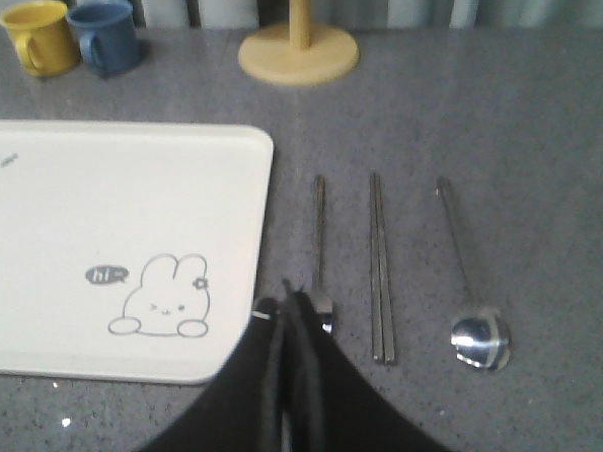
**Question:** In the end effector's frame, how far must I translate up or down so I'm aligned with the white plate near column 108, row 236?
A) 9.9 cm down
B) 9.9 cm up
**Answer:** A

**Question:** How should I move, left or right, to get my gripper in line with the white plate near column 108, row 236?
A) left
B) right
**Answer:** A

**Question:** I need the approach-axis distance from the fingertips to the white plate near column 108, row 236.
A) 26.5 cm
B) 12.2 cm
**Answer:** A

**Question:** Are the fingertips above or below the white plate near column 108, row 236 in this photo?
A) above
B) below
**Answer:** B

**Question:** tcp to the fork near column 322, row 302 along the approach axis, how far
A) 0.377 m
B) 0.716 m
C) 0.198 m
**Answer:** C

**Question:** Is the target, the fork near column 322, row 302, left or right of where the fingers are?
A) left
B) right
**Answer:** B

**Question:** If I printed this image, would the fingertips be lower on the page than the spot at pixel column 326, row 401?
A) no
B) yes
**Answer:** A

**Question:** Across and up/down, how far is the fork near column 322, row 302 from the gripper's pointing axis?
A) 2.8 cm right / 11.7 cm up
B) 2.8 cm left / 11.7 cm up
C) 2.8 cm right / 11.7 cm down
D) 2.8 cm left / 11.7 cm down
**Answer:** C

